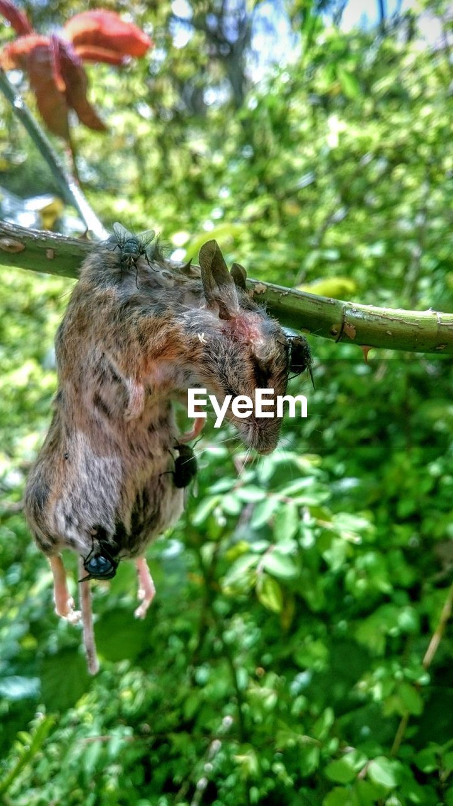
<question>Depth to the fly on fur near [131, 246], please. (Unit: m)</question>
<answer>about 0.138 metres</answer>
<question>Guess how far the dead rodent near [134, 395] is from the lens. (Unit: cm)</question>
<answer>about 12.8 centimetres</answer>
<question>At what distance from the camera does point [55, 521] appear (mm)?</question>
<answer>about 146 millimetres</answer>
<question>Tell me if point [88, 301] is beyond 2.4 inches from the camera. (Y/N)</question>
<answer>Y</answer>
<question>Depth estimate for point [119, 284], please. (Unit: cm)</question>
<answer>about 13.4 centimetres</answer>
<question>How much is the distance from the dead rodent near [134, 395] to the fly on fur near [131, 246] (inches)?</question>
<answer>about 1.2 inches</answer>
